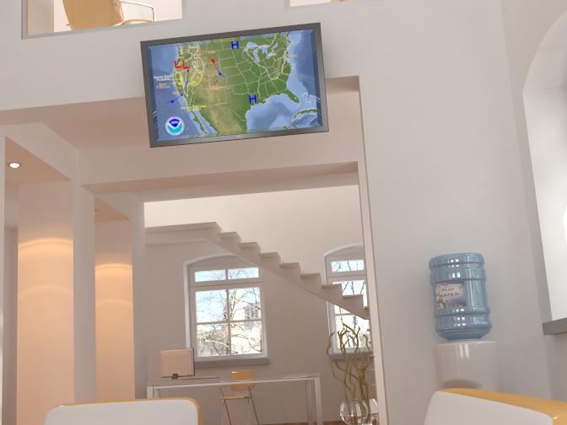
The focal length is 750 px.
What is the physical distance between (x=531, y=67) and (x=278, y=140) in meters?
3.67

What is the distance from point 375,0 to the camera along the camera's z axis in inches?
234

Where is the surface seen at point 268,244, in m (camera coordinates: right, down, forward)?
(-0.24, 0.53, 12.13)

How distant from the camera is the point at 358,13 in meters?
5.93

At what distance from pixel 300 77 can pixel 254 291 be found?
8824mm

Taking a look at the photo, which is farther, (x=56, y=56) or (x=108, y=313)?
(x=108, y=313)

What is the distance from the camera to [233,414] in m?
11.6

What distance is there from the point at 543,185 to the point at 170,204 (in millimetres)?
8103

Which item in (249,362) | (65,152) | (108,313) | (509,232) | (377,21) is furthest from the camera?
(249,362)

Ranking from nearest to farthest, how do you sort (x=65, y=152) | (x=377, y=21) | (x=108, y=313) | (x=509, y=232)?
(x=509, y=232) → (x=377, y=21) → (x=65, y=152) → (x=108, y=313)

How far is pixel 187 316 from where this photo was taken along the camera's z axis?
12211 mm

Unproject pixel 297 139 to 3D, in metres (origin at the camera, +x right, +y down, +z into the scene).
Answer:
(0.15, -0.81, 8.32)

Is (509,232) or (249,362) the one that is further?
(249,362)

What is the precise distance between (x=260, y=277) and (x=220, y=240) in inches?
47.2

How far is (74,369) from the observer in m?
7.85

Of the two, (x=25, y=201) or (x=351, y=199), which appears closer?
(x=25, y=201)

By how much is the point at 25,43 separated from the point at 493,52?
375 cm

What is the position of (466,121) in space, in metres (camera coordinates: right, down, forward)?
(1.37, -0.68, 5.67)

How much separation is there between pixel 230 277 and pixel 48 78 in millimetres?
8523

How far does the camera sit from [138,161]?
844cm

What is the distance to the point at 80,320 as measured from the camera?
321 inches

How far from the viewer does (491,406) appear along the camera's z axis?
2220mm

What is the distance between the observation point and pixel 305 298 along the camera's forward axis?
11901mm
